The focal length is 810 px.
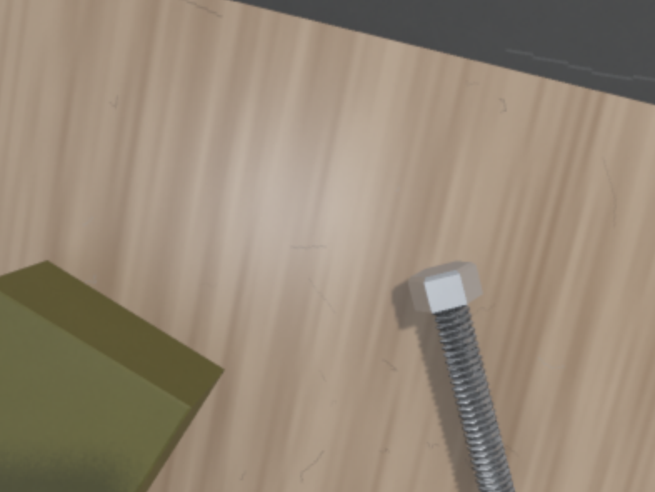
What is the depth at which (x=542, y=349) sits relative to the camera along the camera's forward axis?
0.127 meters

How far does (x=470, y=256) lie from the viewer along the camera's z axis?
126mm

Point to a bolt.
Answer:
(467,372)

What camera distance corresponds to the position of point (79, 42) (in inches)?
5.10

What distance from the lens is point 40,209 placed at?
0.134m

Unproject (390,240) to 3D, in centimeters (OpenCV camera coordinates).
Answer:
(1.0, -0.1, 12.7)

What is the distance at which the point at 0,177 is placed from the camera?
0.440ft

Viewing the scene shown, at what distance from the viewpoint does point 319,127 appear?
0.415ft

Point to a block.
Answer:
(32, 452)

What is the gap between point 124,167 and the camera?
13.1 cm

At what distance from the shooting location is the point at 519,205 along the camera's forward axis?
124 mm
